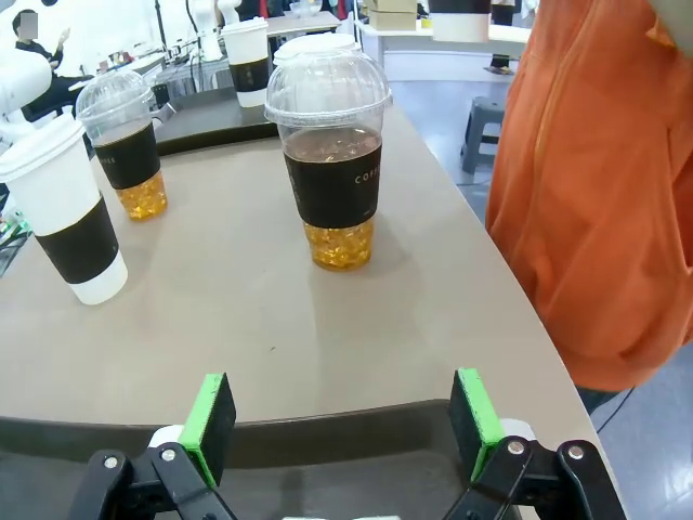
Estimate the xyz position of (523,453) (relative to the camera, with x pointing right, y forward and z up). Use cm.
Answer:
(4.5, 8.5, -4.6)

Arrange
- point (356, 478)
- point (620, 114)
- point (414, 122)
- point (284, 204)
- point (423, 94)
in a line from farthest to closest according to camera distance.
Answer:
point (423, 94) > point (414, 122) > point (284, 204) > point (620, 114) > point (356, 478)

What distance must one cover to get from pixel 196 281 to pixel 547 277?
0.343m

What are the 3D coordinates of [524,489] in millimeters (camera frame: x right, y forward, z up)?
(46, 85, -57)

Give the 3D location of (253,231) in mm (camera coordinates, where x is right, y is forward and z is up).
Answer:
(-97, 396, 41)

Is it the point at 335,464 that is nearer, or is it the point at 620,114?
the point at 335,464

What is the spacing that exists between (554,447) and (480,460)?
15.4 centimetres

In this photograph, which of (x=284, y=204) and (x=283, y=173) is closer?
(x=284, y=204)

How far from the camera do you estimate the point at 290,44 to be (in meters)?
0.343

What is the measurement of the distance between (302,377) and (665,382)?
5.099ft

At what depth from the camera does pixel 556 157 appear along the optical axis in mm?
312

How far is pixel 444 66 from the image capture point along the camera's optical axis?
160.83 inches

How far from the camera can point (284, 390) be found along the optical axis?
0.254 meters

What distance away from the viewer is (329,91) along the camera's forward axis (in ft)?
0.766

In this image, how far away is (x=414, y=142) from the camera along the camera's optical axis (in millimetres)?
539

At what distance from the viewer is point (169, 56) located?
2.183 metres

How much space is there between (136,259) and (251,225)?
13.0cm

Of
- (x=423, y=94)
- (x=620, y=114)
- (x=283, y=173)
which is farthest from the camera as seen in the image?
(x=423, y=94)

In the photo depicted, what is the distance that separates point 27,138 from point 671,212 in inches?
20.77

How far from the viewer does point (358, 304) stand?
1.017 feet

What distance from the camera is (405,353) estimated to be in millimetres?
272

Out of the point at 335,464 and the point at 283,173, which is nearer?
the point at 335,464

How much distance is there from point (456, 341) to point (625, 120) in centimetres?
22.6
